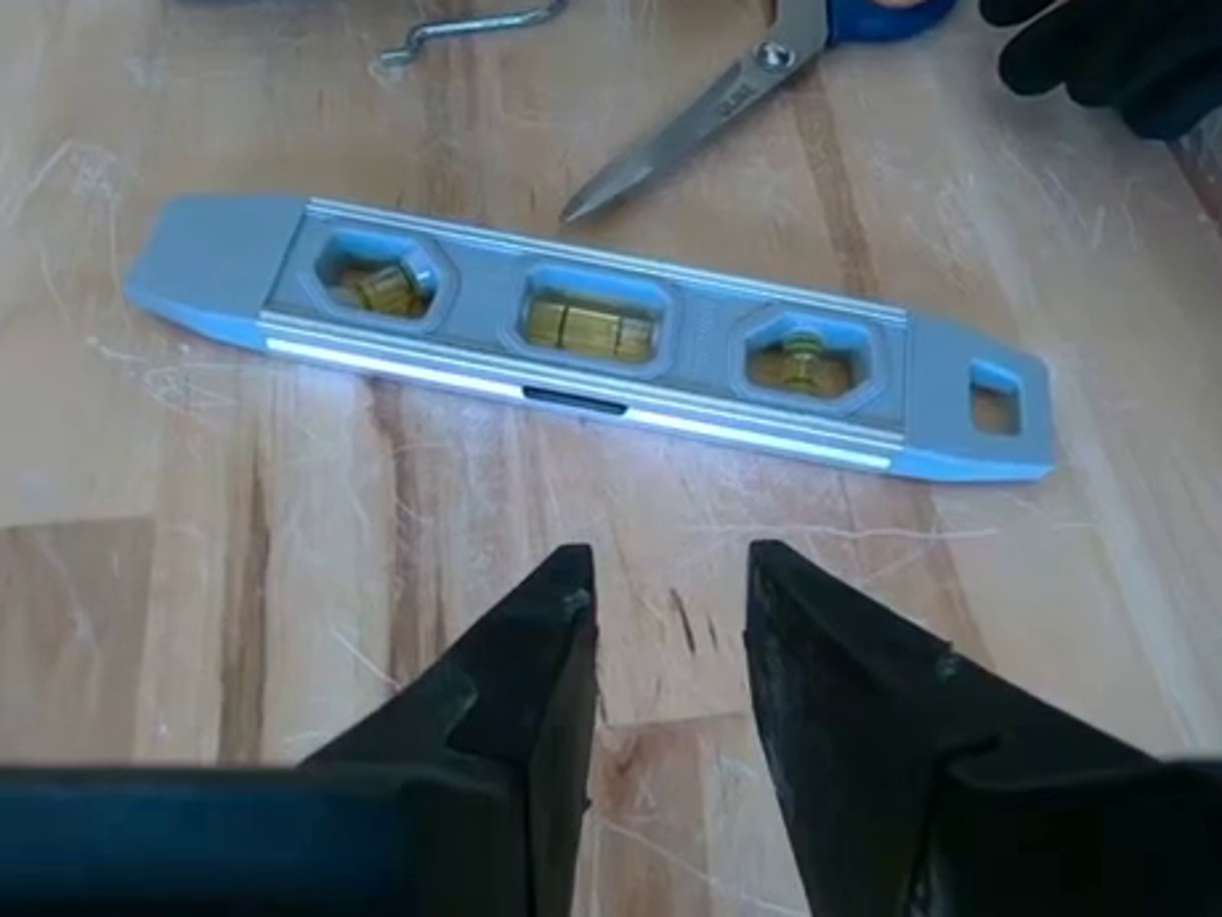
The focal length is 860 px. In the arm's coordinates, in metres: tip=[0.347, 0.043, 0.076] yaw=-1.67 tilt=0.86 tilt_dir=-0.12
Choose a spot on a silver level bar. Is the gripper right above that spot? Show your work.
Silver level bar: at (593, 320)
Going straight down, the gripper lands at: (628, 708)
Gap right in the picture ~ -0.008 m
Gap up in the picture ~ 0.090 m
Picture right, in the arm's axes = (cos(yaw), sin(yaw)) = (cos(-1.67), sin(-1.67)) = (-0.099, -0.995)
Picture up, in the arm's axes = (-sin(yaw), cos(yaw)) = (0.995, -0.099)
Move = gap right * picture right + gap up * picture up = -0.008 * (-0.099, -0.995) + 0.090 * (0.995, -0.099) = (0.090, -0.001) m
Target = tip + move = (0.347, 0.043) + (0.090, -0.001) = (0.437, 0.042) m
Length of the move = sqrt(0.090**2 + (-0.001)**2) = 0.090 m
Lined up (within 0.02 m)? 0.090 >= 0.02, so no
